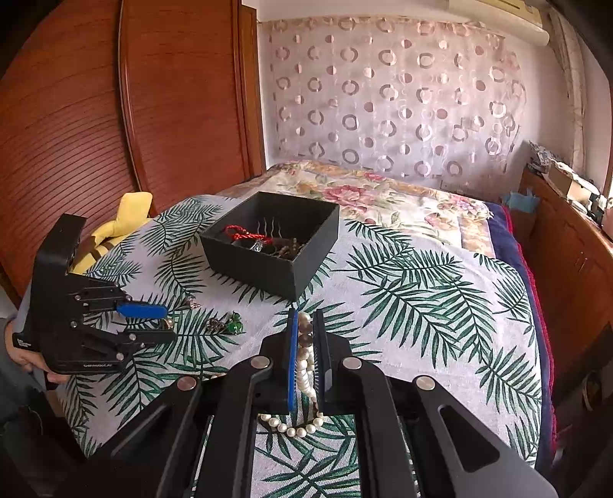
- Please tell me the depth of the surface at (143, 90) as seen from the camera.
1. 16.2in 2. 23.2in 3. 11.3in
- 2
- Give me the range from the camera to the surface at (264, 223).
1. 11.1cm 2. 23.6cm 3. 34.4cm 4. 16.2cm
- 3
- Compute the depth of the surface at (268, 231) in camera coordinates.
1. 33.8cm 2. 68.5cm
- 1
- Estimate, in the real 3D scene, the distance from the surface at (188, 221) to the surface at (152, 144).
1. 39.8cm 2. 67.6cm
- 2
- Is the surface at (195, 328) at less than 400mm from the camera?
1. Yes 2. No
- 1
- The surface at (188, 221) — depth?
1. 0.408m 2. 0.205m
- 1
